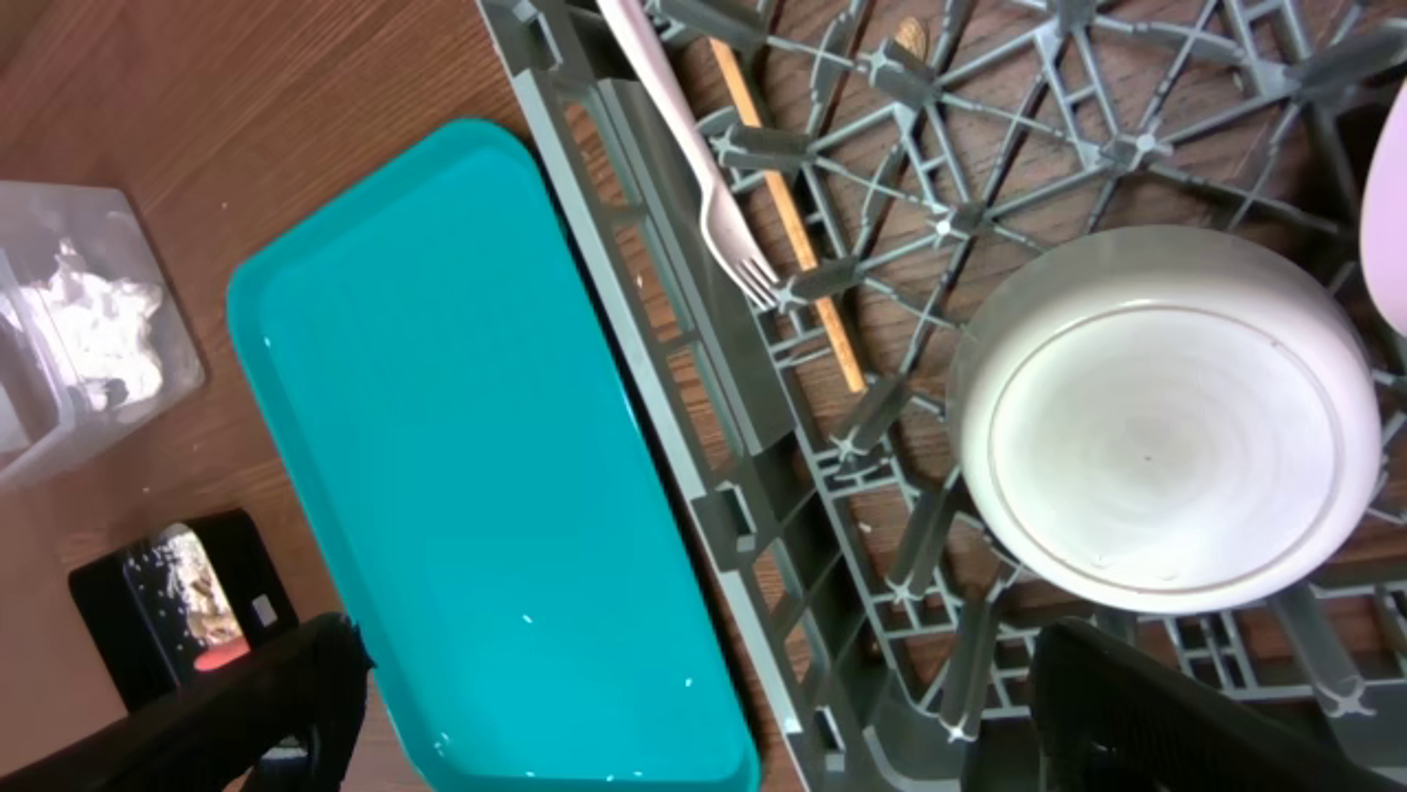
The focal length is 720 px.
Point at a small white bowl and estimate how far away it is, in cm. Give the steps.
Location: (1166, 403)
Endpoints: (1132, 230), (1195, 609)
Apparent size = √((1195 - 1132)² + (609 - 230)²) = 384 px
Actual size ≈ 10.7 cm
Distance = focal length × actual size / apparent size = 720 × 10.7 / 384 = 20.1 cm
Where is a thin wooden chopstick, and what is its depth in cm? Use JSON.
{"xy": [726, 56], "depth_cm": 27.8}
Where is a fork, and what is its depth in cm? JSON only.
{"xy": [730, 240], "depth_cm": 30.3}
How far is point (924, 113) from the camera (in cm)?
27.1
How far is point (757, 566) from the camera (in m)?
0.294
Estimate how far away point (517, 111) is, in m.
0.368
